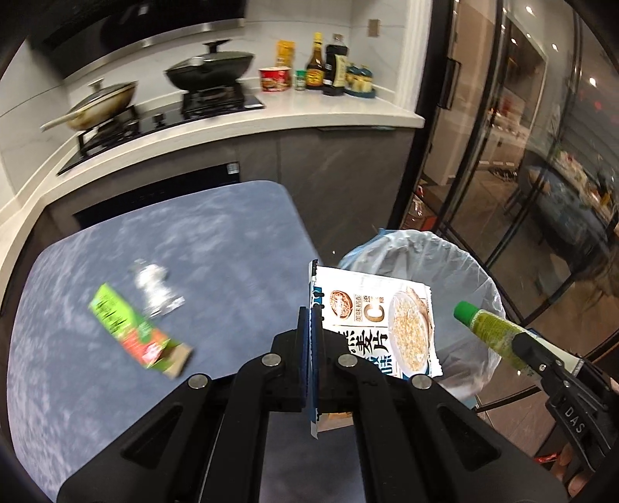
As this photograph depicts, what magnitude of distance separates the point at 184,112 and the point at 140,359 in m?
0.743

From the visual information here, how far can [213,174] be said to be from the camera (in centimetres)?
61.2

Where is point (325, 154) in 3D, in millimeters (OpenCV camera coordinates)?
(46, -302, 697)

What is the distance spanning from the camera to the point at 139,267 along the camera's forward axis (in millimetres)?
286

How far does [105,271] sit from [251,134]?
0.484 m

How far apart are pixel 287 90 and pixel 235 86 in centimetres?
26.4

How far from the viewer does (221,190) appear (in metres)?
0.413

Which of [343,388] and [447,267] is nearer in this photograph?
[343,388]

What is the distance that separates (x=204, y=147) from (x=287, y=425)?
0.623 meters

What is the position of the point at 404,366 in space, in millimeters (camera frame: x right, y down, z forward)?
(62, 76, 135)

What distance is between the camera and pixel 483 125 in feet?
1.656

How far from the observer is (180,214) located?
0.364 metres

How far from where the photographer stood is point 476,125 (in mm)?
515

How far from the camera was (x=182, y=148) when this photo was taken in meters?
0.506

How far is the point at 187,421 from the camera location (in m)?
0.047

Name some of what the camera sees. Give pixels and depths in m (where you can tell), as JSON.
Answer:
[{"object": "crumpled clear wrapper", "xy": [155, 288]}, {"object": "white cereal packet", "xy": [381, 329], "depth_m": 0.141}, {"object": "white counter", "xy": [310, 112], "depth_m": 0.583}, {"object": "bin", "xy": [468, 263], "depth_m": 0.318}, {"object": "blue table", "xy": [97, 387]}, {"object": "green box", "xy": [135, 329], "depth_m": 0.195}]

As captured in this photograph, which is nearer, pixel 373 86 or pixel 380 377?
pixel 380 377

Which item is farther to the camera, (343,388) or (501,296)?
(501,296)
